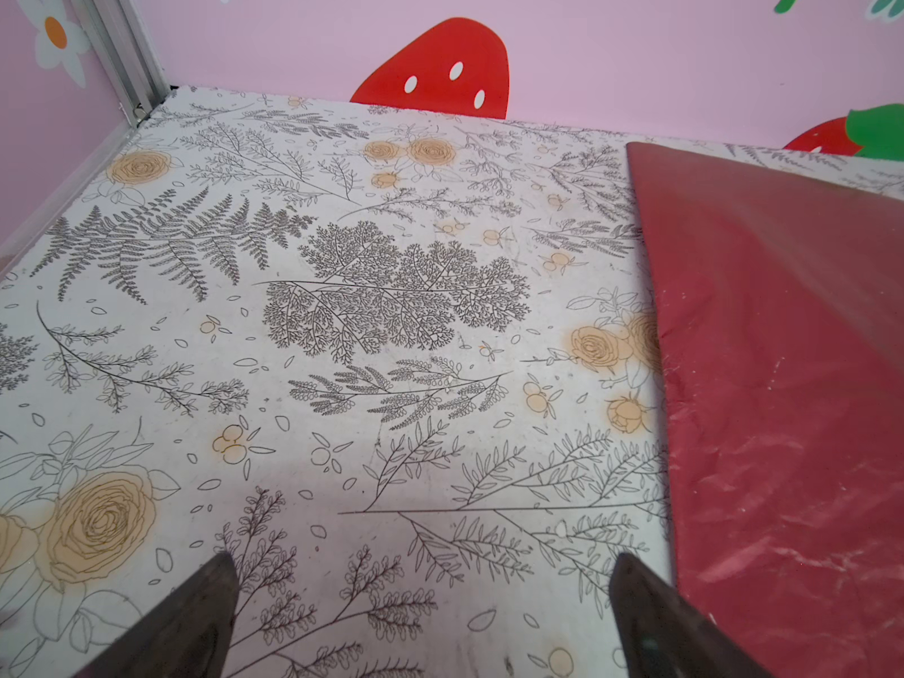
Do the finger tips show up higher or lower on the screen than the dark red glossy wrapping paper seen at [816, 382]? The finger tips are lower in the picture.
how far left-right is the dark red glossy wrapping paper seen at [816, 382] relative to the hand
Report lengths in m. It comes to 0.209 meters to the right.
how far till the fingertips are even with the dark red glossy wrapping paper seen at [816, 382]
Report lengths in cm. Something like 11.0 centimeters.
